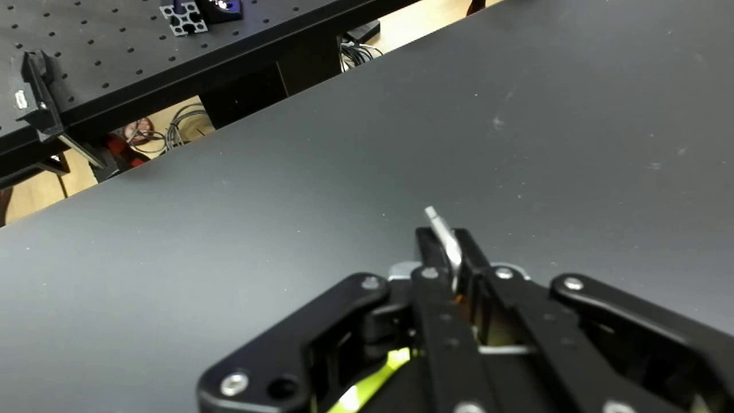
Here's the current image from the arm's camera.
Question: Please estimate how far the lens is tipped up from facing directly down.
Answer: 26°

